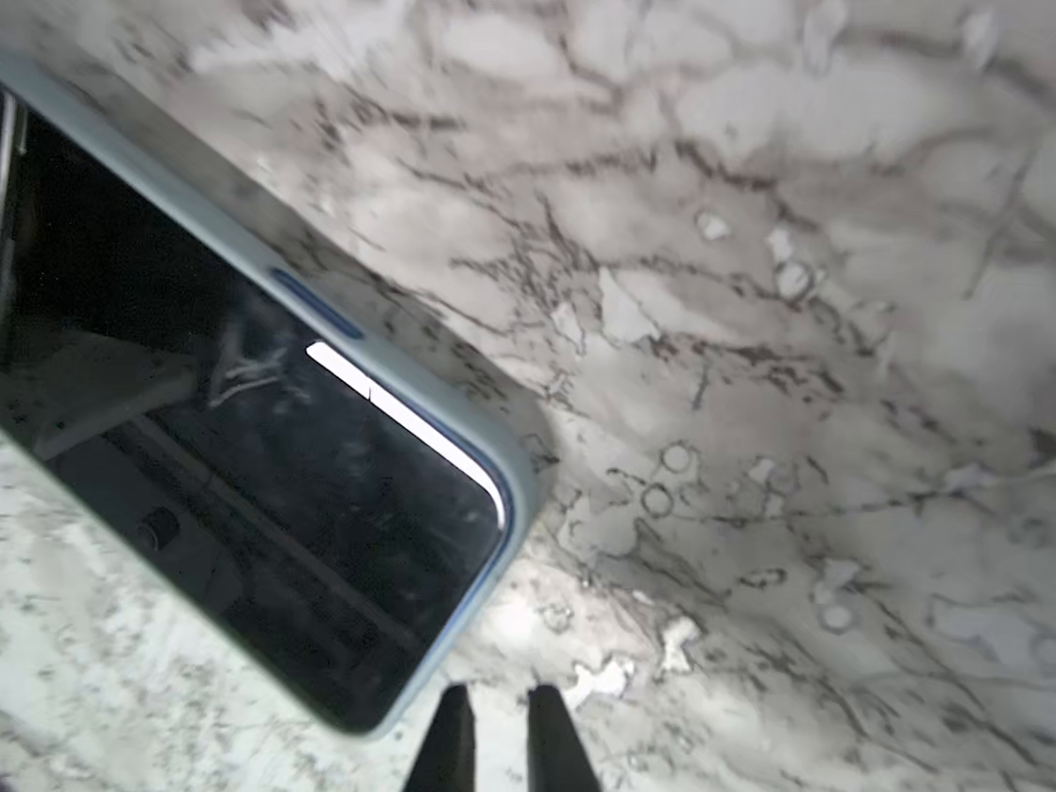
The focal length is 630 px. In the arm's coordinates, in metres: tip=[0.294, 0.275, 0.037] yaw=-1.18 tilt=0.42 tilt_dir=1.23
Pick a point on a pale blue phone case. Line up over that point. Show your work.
Pale blue phone case: pixel (512, 484)
Spot straight below the gripper: (543, 617)
Error right in the image ≈ -0.002 m
Error up in the image ≈ 0.028 m
Image right, in the arm's axes = (cos(yaw), sin(yaw)) = (cos(-1.18), sin(-1.18)) = (0.381, -0.925)
Image up, in the arm's axes = (-sin(yaw), cos(yaw)) = (0.925, 0.381)
Move = error right × image right + error up × image up = -0.002 × (0.381, -0.925) + 0.028 × (0.925, 0.381) = (0.025, 0.013) m
Target = tip + move = (0.294, 0.275) + (0.025, 0.013) = (0.319, 0.288) m
Distance to move = √(0.025² + 0.013²) = 0.028 m
Already lined up (within 0.02 m)? 0.028 ≥ 0.02, so no
